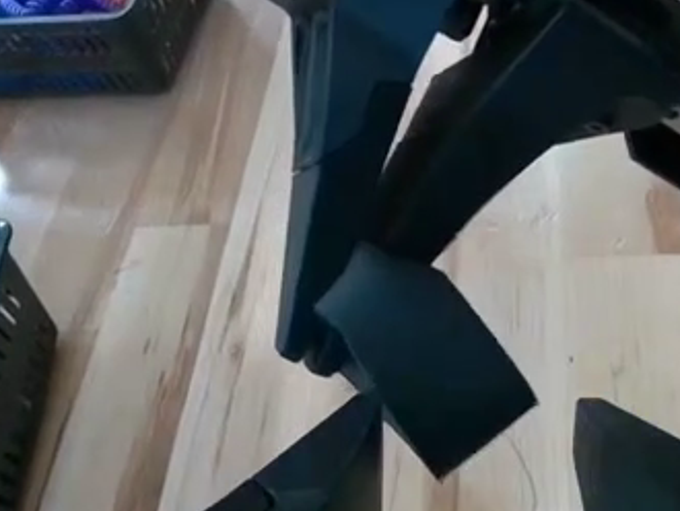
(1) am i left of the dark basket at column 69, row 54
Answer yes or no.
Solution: No
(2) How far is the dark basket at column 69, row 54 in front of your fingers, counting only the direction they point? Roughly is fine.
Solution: About 22 cm
